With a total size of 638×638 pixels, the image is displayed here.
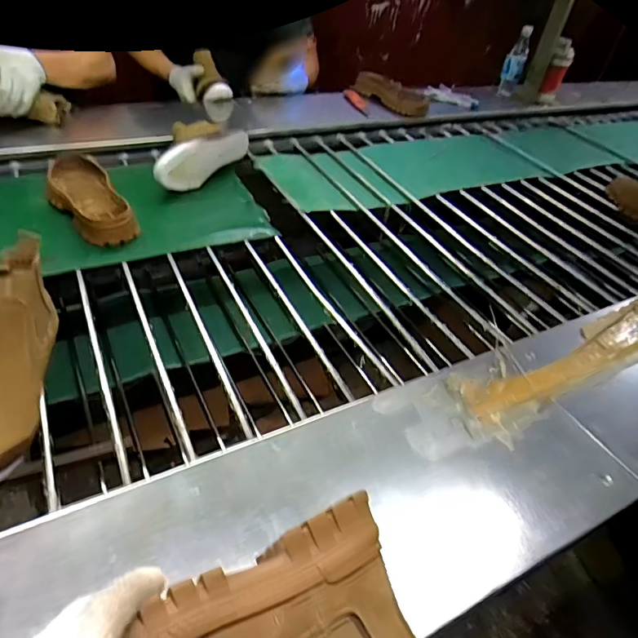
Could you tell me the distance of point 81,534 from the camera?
42.7 cm

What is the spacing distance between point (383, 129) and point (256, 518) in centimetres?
114.3

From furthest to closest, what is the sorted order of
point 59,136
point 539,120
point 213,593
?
point 539,120 → point 59,136 → point 213,593

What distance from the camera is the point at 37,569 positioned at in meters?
0.405

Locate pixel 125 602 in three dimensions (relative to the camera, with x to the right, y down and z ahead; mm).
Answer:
(-112, 164, 274)

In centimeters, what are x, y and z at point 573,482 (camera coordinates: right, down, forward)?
(28.3, 18.2, 52.8)

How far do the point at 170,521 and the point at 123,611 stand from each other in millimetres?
176

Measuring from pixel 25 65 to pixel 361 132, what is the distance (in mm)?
791

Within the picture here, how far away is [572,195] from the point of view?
117.1 centimetres

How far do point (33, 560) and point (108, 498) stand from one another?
73 mm

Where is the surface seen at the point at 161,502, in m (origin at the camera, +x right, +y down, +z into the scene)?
(-0.151, 0.175, 0.453)

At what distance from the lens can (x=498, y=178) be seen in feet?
3.760

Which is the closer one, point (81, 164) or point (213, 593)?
point (213, 593)

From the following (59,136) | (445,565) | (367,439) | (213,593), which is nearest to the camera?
(213,593)

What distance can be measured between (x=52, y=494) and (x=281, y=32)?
4.613ft

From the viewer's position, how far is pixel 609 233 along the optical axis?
40.91 inches

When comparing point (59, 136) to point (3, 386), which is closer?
point (3, 386)

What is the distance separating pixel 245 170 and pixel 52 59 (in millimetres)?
532

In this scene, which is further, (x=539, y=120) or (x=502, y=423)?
(x=539, y=120)

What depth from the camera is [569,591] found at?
3.574 ft

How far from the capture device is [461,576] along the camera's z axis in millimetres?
442

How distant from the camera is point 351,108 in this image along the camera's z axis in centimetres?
136.8

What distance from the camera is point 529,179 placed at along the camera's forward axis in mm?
1196
